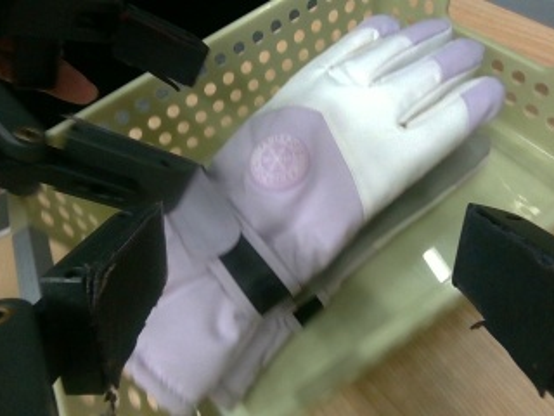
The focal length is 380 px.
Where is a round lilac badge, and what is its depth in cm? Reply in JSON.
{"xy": [279, 158], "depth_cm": 18.2}
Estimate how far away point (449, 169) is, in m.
0.22
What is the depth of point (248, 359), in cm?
17.9
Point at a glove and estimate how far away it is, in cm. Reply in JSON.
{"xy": [385, 103], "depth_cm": 18.5}
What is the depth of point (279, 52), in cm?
27.1
